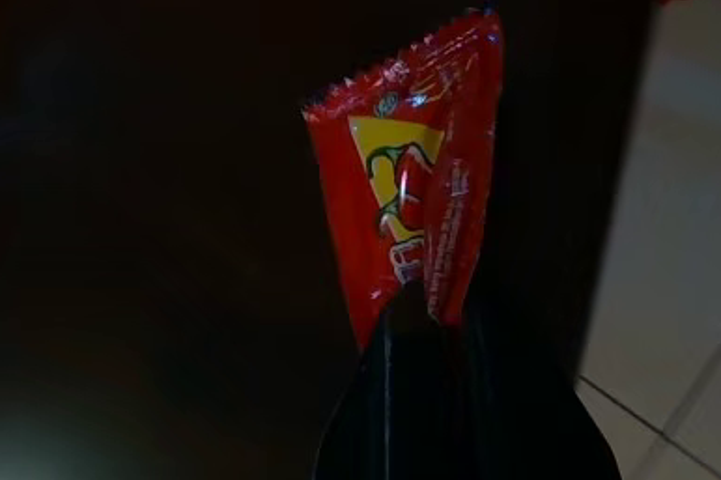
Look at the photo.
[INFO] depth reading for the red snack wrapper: 0.110 m
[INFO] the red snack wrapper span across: 0.025 m
